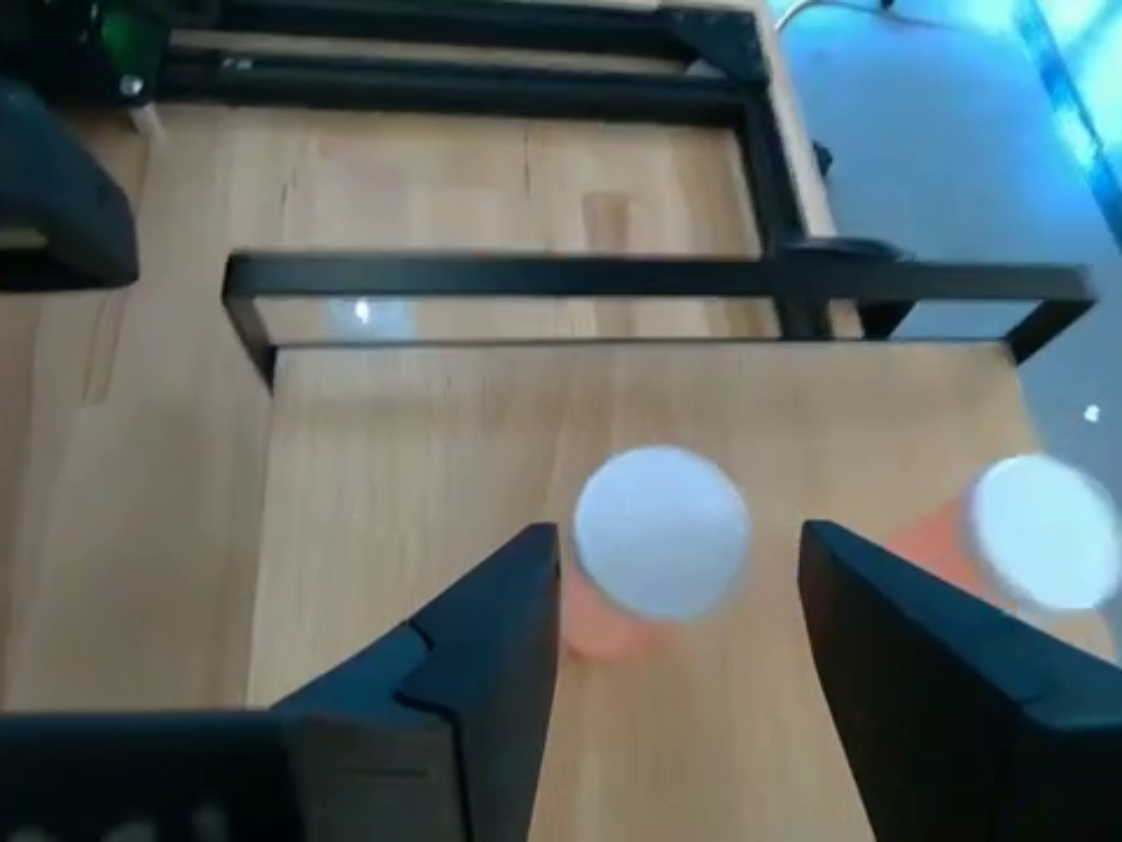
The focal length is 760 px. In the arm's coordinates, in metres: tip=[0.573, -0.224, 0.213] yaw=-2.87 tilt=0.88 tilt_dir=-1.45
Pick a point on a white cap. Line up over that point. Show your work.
White cap: at (660, 513)
Spot straight below the gripper: (695, 552)
Error right in the image ≈ -0.005 m
Error up in the image ≈ 0.007 m
Image right, in the arm's axes = (cos(yaw), sin(yaw)) = (cos(-2.87), sin(-2.87)) = (-0.963, -0.268)
Image up, in the arm's axes = (-sin(yaw), cos(yaw)) = (0.268, -0.963)
Move = error right · image right + error up · image up = -0.005 · (-0.963, -0.268) + 0.007 · (0.268, -0.963) = (0.007, -0.005) m
New position = tip + move = (0.573, -0.224) + (0.007, -0.005) = (0.580, -0.229) m
Distance to move = √(0.007² + (-0.005)²) = 0.009 m
Lined up to begin with (within 0.02 m)? 0.009 < 0.02, so yes
